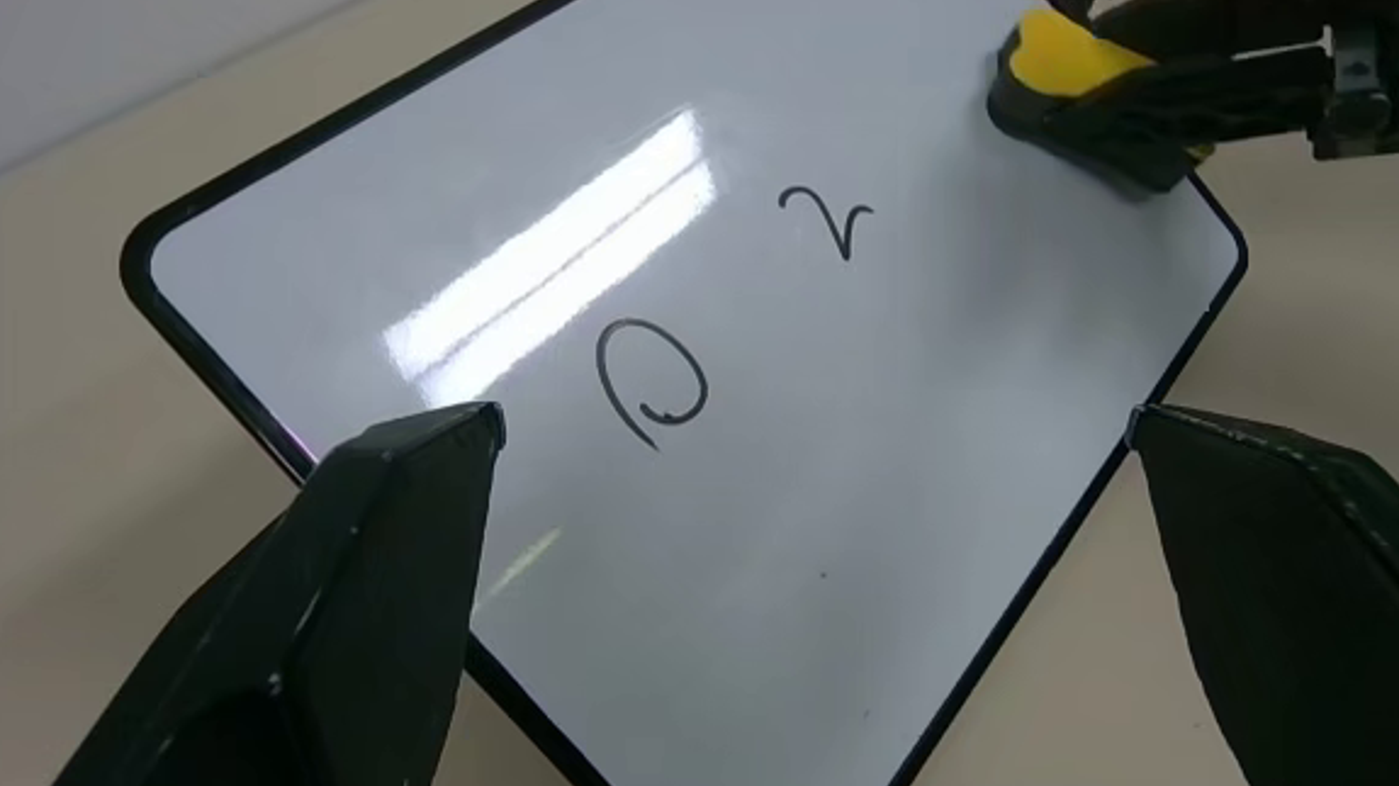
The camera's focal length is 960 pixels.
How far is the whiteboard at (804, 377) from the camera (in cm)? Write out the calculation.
Actual size ≈ 19.7 cm
Edge pixels: (494, 29), (1016, 614)
Apparent size = √((1016 - 494)² + (614 - 29)²) = 784 px
Distance from the camera = focal length × actual size / apparent size = 960 × 19.7 / 784 = 24.1 cm
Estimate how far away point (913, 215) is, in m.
0.27
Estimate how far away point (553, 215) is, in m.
0.23
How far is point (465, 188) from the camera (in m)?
0.22
